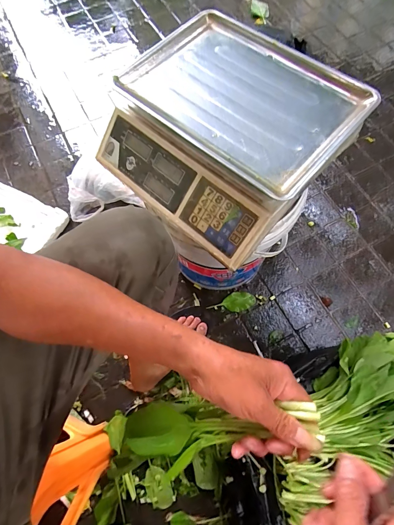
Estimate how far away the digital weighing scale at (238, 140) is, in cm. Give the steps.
Endpoints: (332, 68), (178, 239)
Actual size ≈ 36.5 cm
Size in pixels = √((332 − 178)² + (239 − 68)²) = 230 px
Focal length ≈ 290 px
Depth = focal length × actual size ÷ size in pixels = 290 × 36.5 ÷ 230 = 46.0 cm
